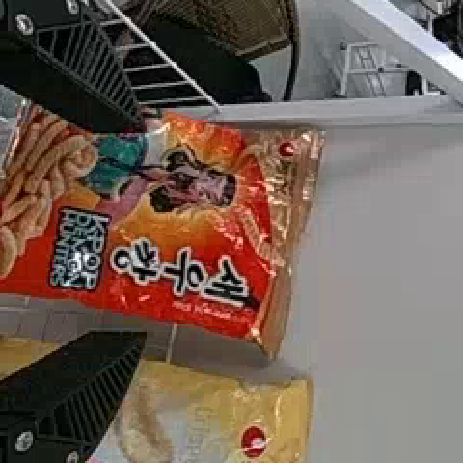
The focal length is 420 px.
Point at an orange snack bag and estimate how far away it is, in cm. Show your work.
Position in the image: (141, 224)
Opposite edges: (0, 183), (294, 244)
Apparent size = √((294 - 0)² + (244 - 183)²) = 300 px
Actual size ≈ 20.2 cm
Depth = focal length × actual size / apparent size = 420 × 20.2 / 300 = 28.3 cm
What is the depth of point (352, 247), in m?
0.300
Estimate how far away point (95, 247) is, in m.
0.270
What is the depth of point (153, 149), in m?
0.292
